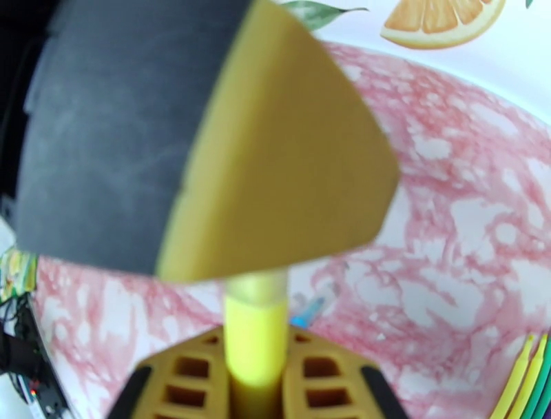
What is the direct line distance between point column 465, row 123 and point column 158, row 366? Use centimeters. 39.4 cm
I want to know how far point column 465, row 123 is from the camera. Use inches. 11.3 in
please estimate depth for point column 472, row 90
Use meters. 0.310 m
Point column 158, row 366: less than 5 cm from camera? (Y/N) N
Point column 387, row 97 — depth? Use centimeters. 34.7 cm
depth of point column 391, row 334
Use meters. 0.200 m
